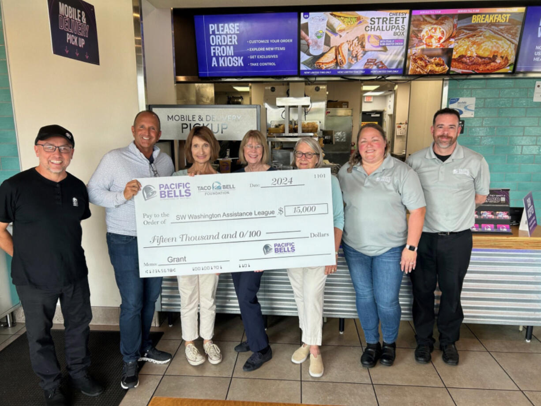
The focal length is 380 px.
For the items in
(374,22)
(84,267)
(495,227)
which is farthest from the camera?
(374,22)

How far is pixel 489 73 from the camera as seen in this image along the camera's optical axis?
4.02 m

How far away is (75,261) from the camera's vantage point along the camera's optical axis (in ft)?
7.23

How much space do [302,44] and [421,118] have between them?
2562mm

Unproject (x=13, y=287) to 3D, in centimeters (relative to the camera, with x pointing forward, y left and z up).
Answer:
(330, 225, -74)

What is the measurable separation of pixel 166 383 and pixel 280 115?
461 cm

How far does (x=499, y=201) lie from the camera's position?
2879 mm

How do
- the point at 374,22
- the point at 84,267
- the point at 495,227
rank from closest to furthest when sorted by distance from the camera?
the point at 84,267, the point at 495,227, the point at 374,22

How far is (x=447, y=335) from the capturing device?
8.96 feet

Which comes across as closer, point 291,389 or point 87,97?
point 291,389

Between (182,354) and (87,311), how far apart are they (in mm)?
821

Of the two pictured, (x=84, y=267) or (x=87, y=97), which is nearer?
(x=84, y=267)

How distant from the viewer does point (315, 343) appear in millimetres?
2617

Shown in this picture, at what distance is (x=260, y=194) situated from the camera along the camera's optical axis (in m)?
2.36

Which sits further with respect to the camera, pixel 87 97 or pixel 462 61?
pixel 462 61

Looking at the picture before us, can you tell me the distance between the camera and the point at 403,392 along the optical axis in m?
2.40

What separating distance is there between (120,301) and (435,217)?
2604 mm

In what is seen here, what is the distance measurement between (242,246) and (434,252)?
4.31 ft

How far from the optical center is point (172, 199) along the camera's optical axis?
7.61ft

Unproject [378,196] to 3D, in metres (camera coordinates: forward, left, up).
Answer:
(2.37, -0.68, 0.04)

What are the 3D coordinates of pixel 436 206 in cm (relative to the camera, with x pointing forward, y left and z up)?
(250, -111, -2)

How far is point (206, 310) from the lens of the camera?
105 inches

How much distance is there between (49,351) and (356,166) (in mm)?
2199
